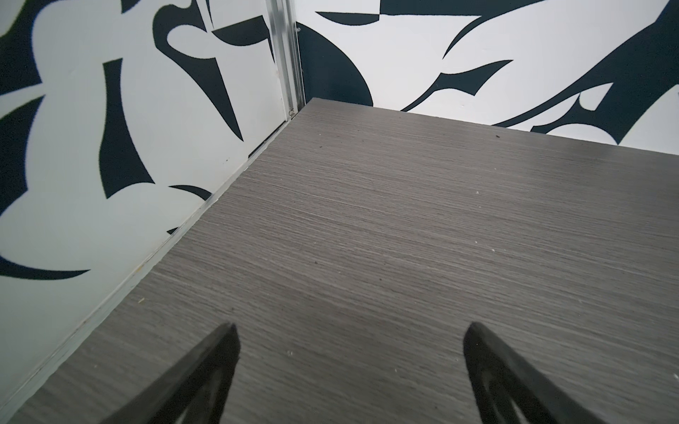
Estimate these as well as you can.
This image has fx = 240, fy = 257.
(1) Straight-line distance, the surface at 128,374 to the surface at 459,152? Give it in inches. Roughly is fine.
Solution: 15 in
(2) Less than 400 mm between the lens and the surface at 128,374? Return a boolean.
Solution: true
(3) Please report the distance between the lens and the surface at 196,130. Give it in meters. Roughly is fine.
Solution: 0.30 m
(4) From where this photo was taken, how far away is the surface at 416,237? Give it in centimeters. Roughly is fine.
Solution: 23 cm
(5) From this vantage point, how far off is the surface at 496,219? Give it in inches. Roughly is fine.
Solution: 10 in
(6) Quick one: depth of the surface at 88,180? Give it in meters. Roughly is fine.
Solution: 0.21 m
